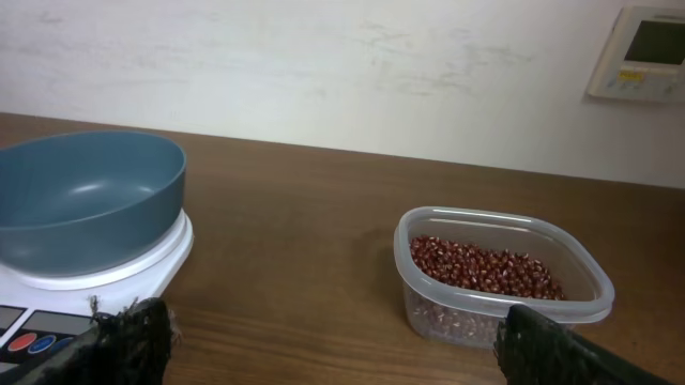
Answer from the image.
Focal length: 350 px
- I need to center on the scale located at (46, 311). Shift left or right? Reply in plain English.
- In the photo, the scale located at (46, 311) is found to the left of the gripper.
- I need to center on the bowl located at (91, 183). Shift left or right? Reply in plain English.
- In the photo, the bowl located at (91, 183) is found to the left of the gripper.
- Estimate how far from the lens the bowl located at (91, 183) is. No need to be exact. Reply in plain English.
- The z-distance from the camera to the bowl located at (91, 183) is 35 cm.
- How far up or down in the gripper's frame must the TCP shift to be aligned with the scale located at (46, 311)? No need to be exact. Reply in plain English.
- The gripper's vertical error to the scale located at (46, 311), expressed in its own frame, is 12 cm down.
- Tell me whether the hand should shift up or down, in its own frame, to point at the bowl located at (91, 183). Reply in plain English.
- For pointing at the bowl located at (91, 183), the required vertical shift in the tool frame is down.
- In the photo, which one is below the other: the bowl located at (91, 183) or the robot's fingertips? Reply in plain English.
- The robot's fingertips appear below the bowl located at (91, 183) in the photo.
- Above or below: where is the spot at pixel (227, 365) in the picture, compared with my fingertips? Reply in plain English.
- The spot at pixel (227, 365) appears below the fingertips in the picture.
